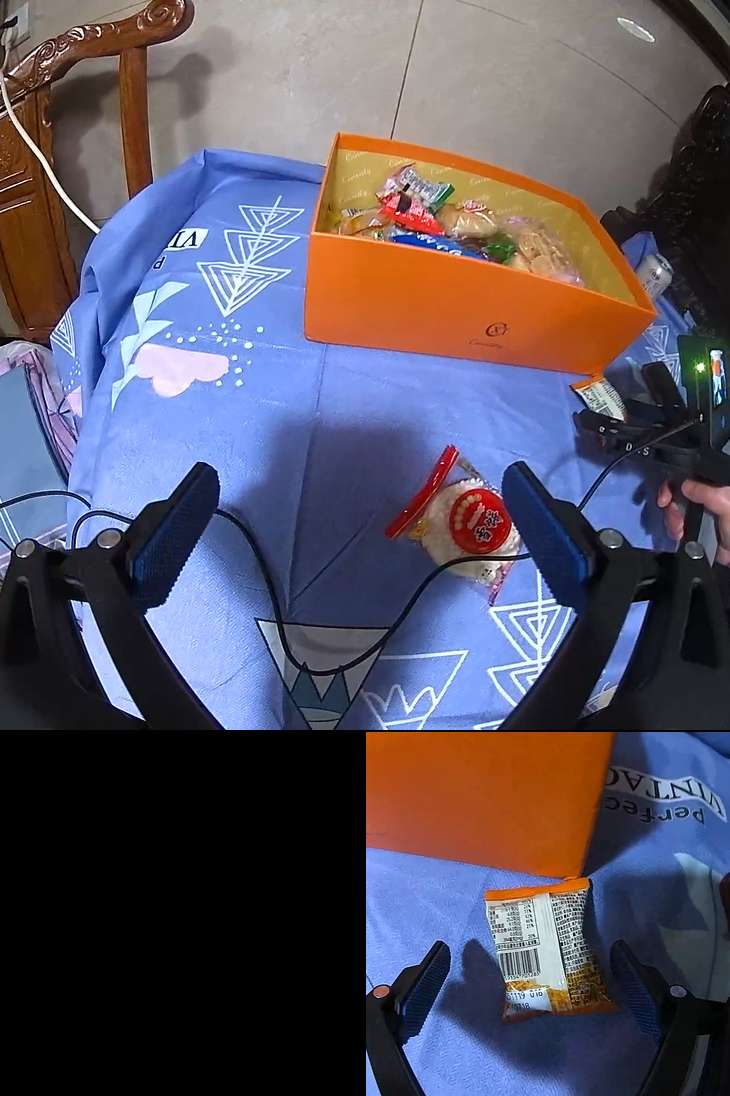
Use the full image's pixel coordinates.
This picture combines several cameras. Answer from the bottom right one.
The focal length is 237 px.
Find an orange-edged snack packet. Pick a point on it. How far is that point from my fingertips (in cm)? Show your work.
Where the fingertips would meet: at (533, 945), depth: about 12.9 cm
Orange-edged snack packet: at (549, 949), depth: about 11.3 cm
Ahead = object depth - fingertip depth = 11.3 - 12.9 = -1.6 cm
Right of the fingertips: about 0.8 cm
Down from the fingertips: about -0.2 cm
Straight-line distance = sqrt(ahead^2 + right^2 + down^2) = sqrt((-1.6)^2 + 0.8^2 + (-0.2)^2) = 1.8 cm
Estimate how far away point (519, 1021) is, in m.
0.111
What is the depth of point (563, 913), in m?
0.121
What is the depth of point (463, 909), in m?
0.144
